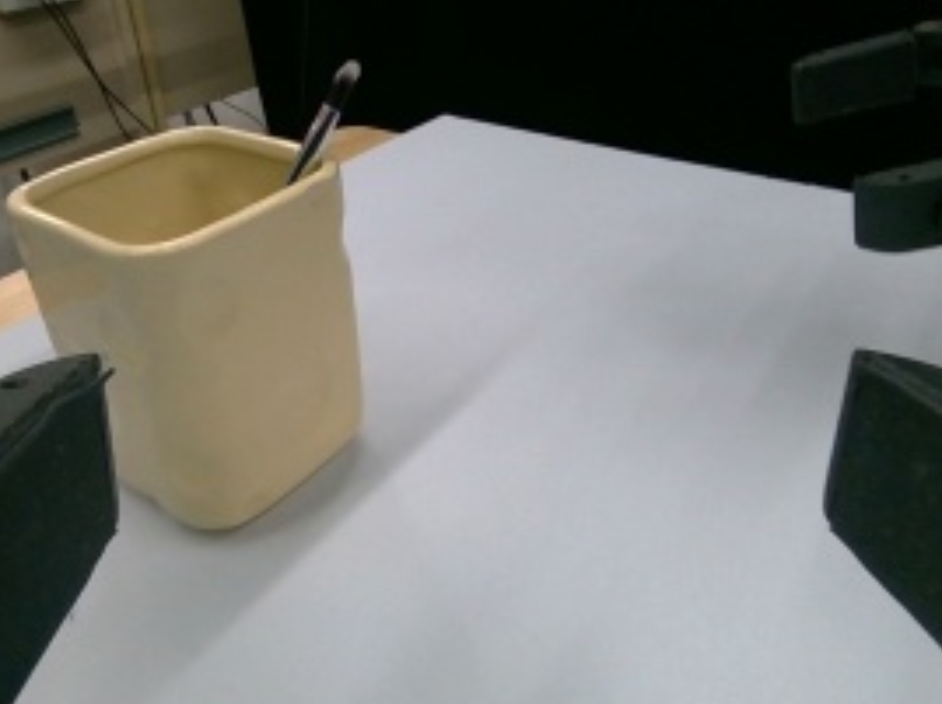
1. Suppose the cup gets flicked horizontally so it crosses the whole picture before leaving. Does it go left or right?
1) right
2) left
1) right
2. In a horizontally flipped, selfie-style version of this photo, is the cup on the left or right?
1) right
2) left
1) right
